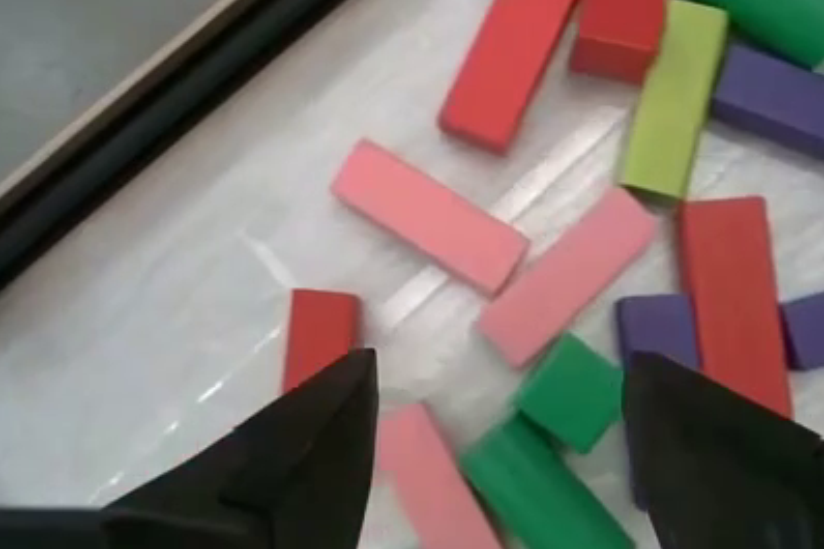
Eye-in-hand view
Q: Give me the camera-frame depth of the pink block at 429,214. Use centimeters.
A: 25.1 cm.
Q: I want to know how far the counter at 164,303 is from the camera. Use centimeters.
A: 27.2 cm.
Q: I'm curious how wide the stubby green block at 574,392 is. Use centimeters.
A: 3.1 cm.
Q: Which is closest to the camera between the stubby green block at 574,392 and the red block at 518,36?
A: The stubby green block.
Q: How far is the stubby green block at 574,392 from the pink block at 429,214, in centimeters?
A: 8.3 cm.
